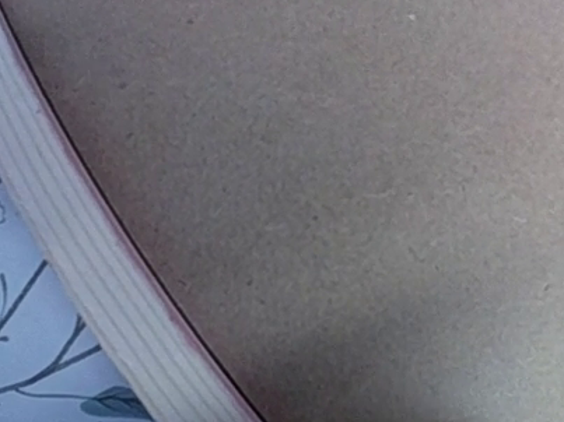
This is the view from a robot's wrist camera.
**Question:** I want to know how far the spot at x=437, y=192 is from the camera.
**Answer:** 99mm

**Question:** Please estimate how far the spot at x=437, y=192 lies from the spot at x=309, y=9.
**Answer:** 51mm

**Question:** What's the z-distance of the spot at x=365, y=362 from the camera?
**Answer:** 94mm

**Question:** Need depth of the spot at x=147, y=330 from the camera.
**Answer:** 84mm

